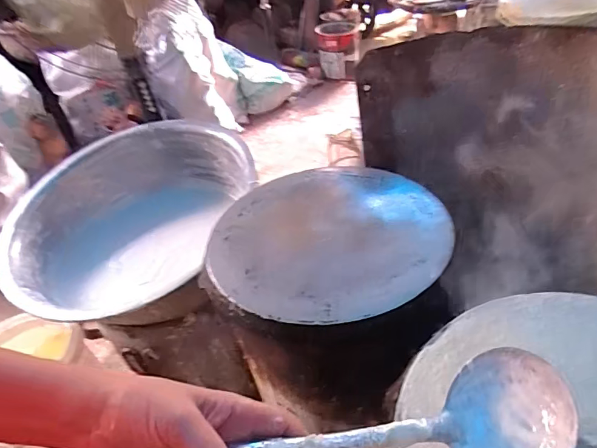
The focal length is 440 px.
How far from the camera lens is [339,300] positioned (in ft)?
1.834

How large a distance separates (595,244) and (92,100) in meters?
2.374

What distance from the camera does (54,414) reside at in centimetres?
28.1

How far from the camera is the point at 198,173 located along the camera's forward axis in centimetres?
122.2

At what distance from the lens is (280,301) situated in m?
0.576

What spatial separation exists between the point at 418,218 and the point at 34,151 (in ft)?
7.073

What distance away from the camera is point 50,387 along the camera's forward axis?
0.285 metres

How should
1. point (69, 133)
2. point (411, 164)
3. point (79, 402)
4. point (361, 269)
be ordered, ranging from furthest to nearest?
1. point (69, 133)
2. point (411, 164)
3. point (361, 269)
4. point (79, 402)

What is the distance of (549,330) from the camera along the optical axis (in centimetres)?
45.1

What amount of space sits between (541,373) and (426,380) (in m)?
0.165

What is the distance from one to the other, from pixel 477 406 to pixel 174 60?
8.242ft

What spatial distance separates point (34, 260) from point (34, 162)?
4.685ft

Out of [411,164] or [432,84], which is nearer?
[432,84]

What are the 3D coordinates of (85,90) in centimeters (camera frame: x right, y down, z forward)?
(-102.1, -64.4, 235.0)

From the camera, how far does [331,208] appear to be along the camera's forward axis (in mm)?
706

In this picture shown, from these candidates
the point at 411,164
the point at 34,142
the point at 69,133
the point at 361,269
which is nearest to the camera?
the point at 361,269

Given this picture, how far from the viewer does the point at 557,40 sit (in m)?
0.783

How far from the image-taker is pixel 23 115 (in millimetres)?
2185

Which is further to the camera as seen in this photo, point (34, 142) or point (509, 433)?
point (34, 142)

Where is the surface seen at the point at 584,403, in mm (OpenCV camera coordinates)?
(278, 174, 380)

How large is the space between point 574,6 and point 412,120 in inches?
31.31

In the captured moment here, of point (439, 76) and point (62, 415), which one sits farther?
point (439, 76)

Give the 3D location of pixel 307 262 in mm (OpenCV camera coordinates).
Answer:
(16, 55, 618)
